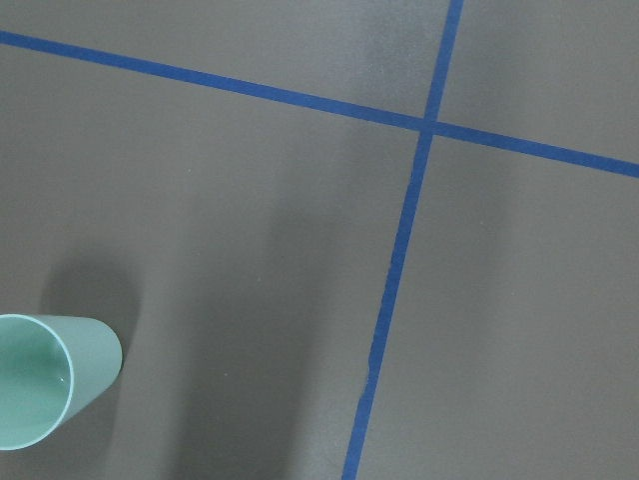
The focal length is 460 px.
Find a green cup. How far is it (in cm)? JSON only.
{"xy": [58, 360], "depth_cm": 34.5}
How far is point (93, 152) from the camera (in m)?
0.359
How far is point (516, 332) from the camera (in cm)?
33.4
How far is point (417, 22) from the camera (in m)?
0.355
